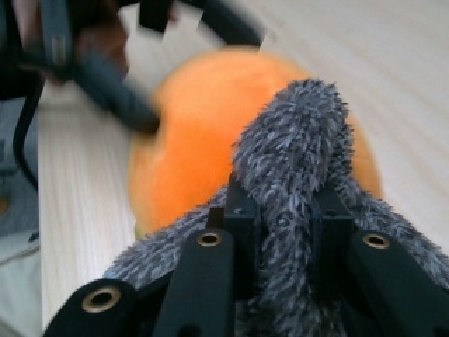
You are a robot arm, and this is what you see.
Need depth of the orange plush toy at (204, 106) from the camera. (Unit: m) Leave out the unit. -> 0.133
